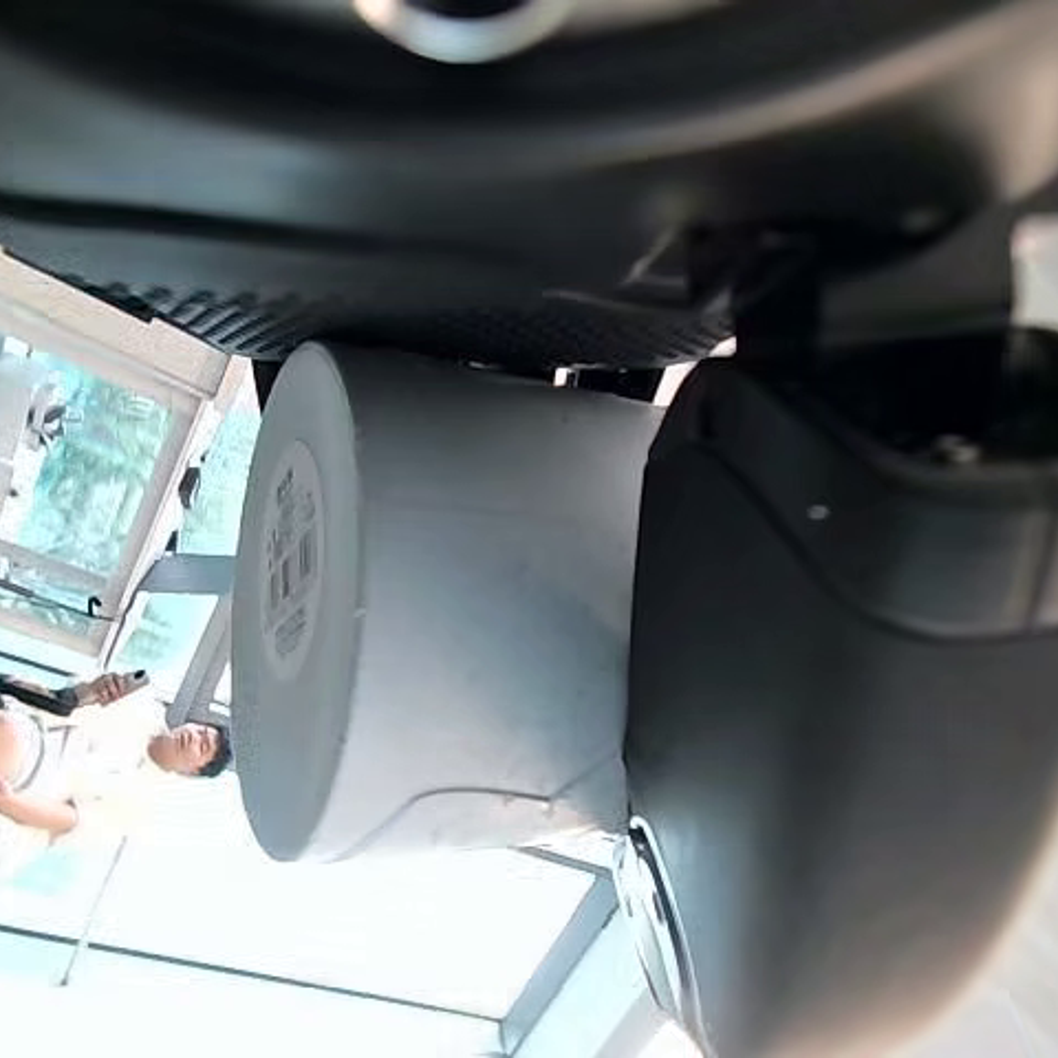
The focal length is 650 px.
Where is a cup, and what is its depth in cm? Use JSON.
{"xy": [437, 620], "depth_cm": 6.4}
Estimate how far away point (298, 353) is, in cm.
8.1
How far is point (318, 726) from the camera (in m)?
0.067
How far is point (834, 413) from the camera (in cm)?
4.6
